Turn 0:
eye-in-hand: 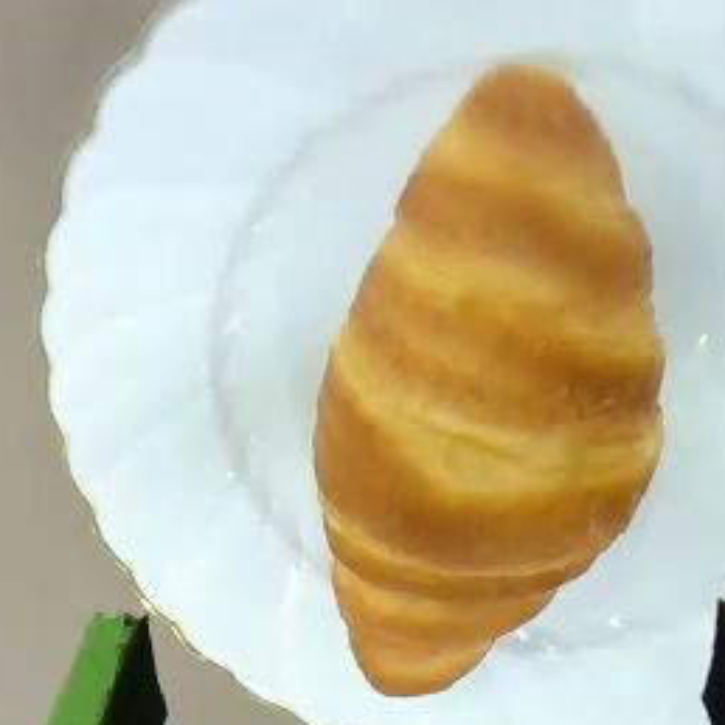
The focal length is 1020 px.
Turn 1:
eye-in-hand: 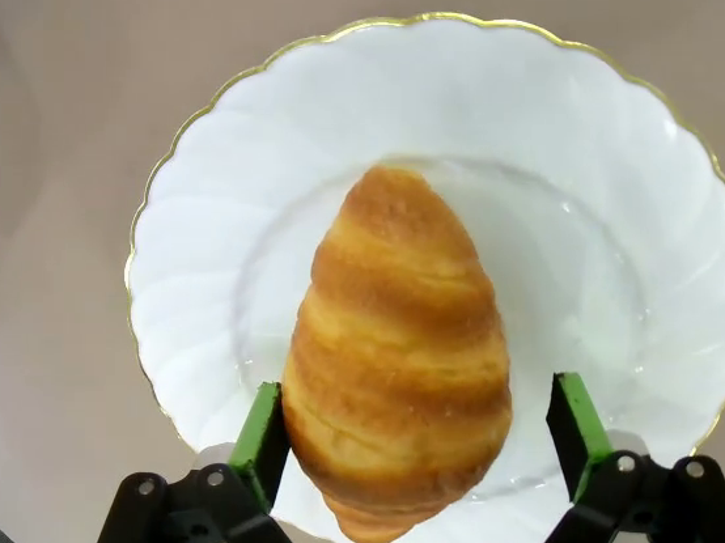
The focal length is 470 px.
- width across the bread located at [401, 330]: 6 centimeters
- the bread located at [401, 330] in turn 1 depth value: 11 centimeters
